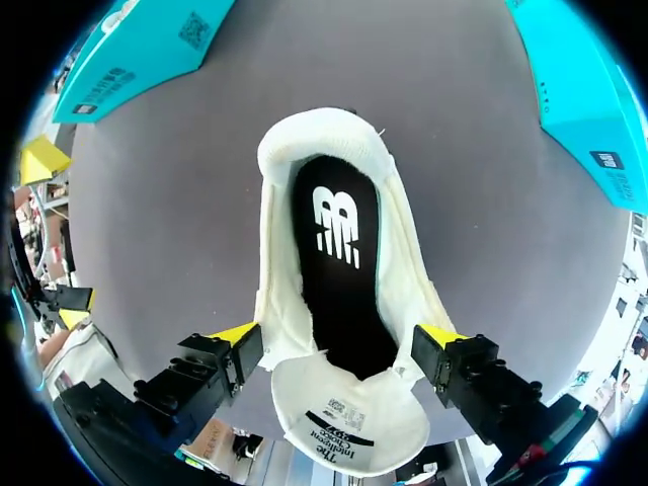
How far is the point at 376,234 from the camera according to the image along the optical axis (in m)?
0.141

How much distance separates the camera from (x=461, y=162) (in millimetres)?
162

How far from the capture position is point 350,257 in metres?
0.151

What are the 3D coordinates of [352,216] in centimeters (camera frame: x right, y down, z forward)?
(0.9, -2.2, 14.0)

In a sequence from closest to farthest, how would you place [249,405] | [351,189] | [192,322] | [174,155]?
1. [351,189]
2. [174,155]
3. [192,322]
4. [249,405]

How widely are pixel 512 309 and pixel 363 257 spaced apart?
0.748ft

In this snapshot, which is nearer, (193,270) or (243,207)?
(243,207)

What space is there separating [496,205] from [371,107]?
0.505ft

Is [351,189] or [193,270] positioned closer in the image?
[351,189]

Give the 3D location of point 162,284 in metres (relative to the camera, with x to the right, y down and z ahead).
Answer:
(-0.239, 0.047, 0.213)

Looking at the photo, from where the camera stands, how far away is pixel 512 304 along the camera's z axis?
0.655 ft

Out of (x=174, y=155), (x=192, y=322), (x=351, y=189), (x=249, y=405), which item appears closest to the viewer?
(x=351, y=189)

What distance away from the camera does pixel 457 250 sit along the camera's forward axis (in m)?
0.185

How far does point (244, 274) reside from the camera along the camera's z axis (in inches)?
7.91

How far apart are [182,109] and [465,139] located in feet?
0.983

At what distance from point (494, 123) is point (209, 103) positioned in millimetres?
295

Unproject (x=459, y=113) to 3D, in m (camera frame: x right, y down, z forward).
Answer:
(0.114, -0.128, 0.148)

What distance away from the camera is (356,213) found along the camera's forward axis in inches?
5.47

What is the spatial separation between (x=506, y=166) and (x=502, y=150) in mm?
17

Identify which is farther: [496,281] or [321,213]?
[496,281]

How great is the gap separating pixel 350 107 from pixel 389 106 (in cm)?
3.4

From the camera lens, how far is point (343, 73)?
0.472ft

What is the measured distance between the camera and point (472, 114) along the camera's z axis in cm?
14.6
